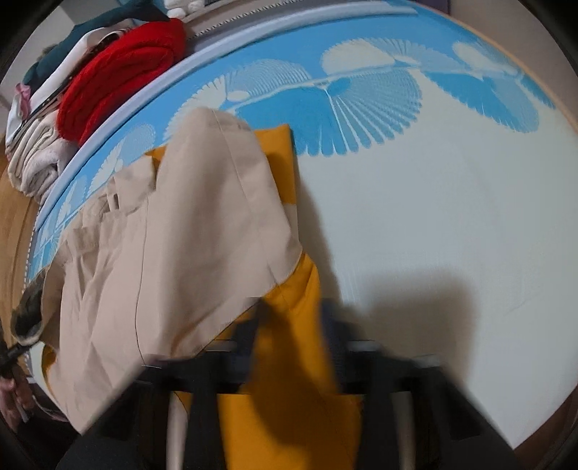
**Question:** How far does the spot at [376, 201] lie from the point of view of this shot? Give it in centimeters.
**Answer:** About 17.6 cm

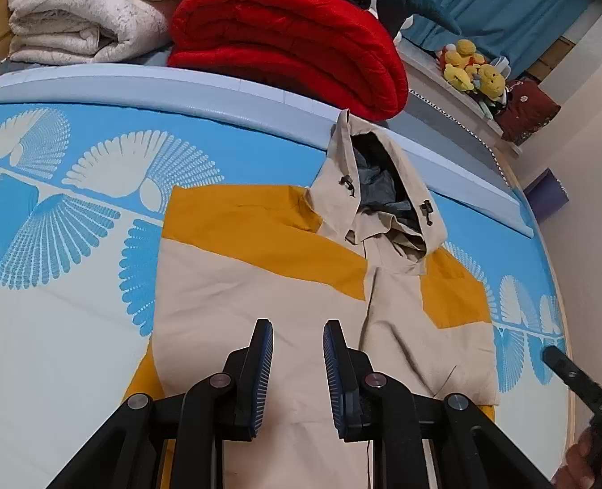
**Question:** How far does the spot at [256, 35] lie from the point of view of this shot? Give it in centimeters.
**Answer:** About 43.0 cm

